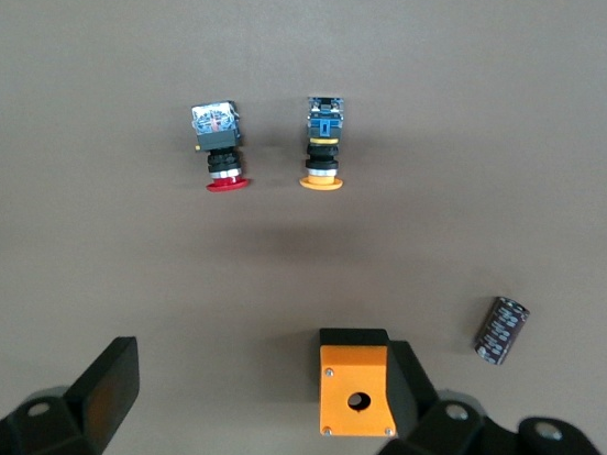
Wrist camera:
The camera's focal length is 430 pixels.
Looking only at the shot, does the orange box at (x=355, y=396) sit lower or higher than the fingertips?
Lower.
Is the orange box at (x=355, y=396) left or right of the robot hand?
Right.
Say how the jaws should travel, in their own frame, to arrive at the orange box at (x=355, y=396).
7.1 cm right / 15.7 cm down / 22.1 cm forward.
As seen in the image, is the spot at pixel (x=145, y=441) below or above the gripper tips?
Below.
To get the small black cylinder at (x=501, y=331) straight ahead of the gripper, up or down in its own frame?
Down.
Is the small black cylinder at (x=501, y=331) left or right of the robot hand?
Right.
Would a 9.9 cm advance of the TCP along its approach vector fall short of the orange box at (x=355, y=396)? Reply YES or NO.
YES.
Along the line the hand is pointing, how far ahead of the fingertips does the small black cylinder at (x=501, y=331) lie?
24.2 cm.
